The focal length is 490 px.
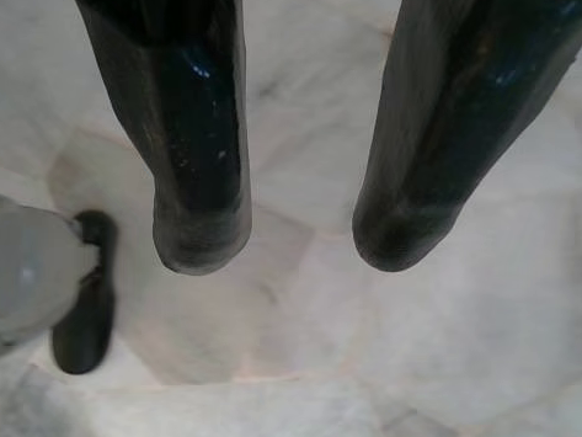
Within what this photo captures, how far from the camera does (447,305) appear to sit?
2.139 ft

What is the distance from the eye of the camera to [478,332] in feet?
2.14

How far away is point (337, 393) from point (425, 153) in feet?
1.92

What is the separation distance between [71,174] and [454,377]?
1.823ft

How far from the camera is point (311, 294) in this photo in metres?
0.62

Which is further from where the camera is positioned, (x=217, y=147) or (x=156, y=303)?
(x=156, y=303)

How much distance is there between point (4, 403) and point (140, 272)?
0.720ft

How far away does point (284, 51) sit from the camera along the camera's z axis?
26.09 inches

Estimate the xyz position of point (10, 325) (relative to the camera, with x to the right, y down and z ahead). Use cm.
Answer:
(-15.0, 5.7, 24.7)

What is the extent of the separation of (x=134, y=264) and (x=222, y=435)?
9.29 inches

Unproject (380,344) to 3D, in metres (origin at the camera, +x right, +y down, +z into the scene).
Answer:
(0.116, 0.164, 0.626)

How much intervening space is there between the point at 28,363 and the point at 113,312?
115mm

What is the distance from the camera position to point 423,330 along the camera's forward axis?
2.099 ft

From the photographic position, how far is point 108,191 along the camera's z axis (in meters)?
0.59

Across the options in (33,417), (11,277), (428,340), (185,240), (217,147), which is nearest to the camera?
(217,147)

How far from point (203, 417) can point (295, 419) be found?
115 millimetres

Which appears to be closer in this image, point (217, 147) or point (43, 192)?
point (217, 147)

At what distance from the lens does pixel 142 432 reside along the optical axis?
55.5 cm

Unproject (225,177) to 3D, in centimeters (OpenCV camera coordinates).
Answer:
(-0.9, -0.6, 6.8)

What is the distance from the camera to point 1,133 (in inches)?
22.88

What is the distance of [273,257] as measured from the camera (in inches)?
24.28

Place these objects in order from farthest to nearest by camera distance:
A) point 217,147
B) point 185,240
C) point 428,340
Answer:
point 428,340 → point 185,240 → point 217,147
